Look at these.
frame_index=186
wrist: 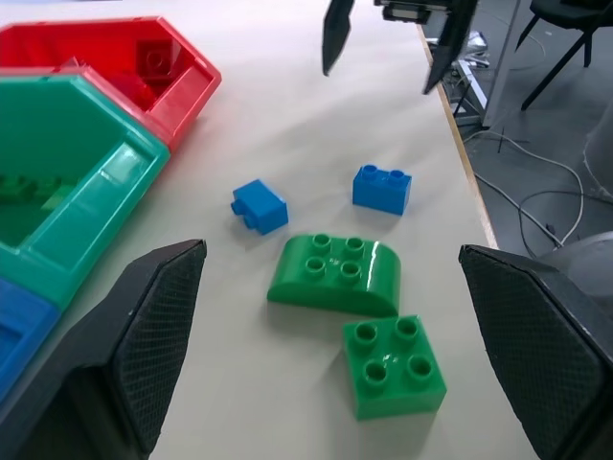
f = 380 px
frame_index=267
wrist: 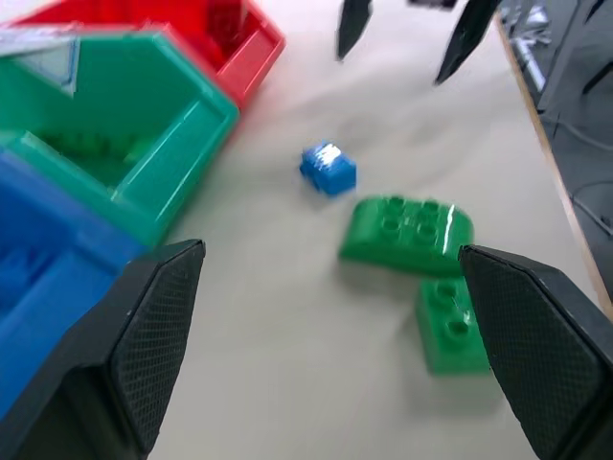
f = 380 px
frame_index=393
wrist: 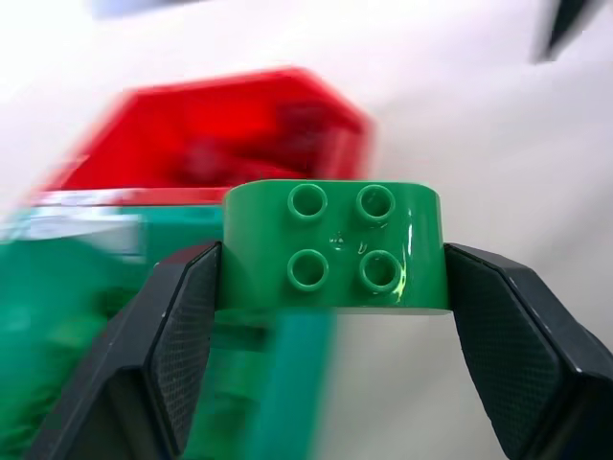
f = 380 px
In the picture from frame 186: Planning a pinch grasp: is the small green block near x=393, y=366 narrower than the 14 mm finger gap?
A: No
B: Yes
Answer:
A
